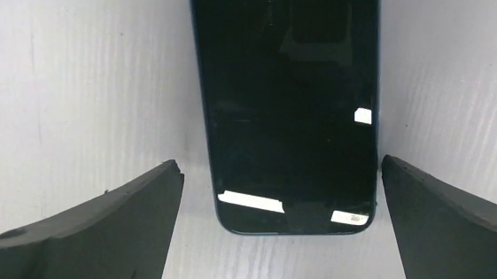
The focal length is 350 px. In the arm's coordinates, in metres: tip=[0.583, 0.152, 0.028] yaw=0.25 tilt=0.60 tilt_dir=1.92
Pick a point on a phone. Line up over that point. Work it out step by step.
Phone: pixel (283, 75)
Going straight down, the gripper lands at: (281, 164)
Error right in the image ≈ 0.002 m
Error up in the image ≈ 0.039 m
Image right, in the arm's axes = (cos(yaw), sin(yaw)) = (cos(0.25), sin(0.25)) = (0.969, 0.247)
Image up, in the arm's axes = (-sin(yaw), cos(yaw)) = (-0.247, 0.969)
Move = error right × image right + error up × image up = 0.002 × (0.969, 0.247) + 0.039 × (-0.247, 0.969) = (-0.008, 0.038) m
Goal = tip + move = (0.583, 0.152) + (-0.008, 0.038) = (0.575, 0.190) m
Distance to move = √((-0.008)² + 0.038²) = 0.039 m
Lined up before moving (within 0.02 m)? 0.039 ≥ 0.02, so no
